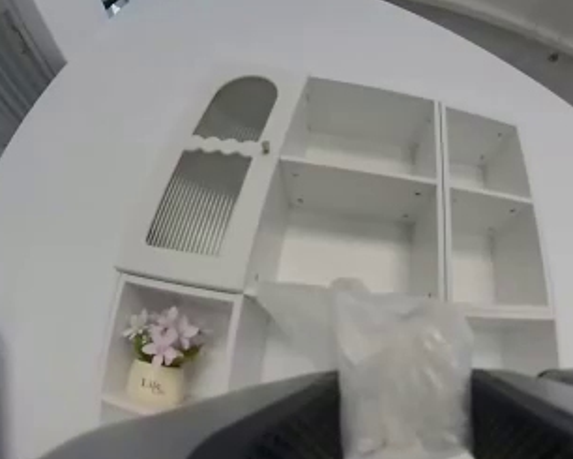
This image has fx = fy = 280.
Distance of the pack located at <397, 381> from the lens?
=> The pack located at <397, 381> sits about 0.074 m away.
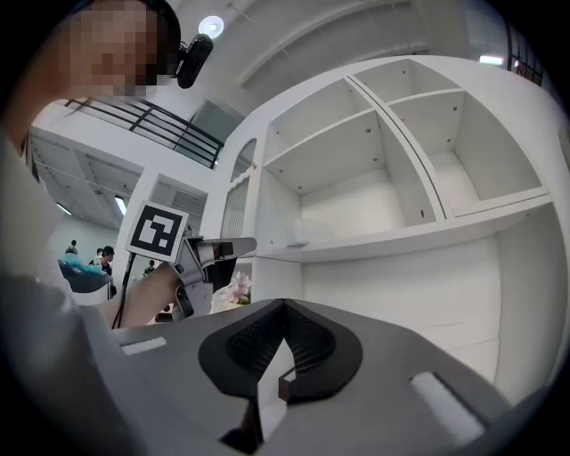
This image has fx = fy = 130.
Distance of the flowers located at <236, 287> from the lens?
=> The flowers located at <236, 287> sits about 0.435 m away.
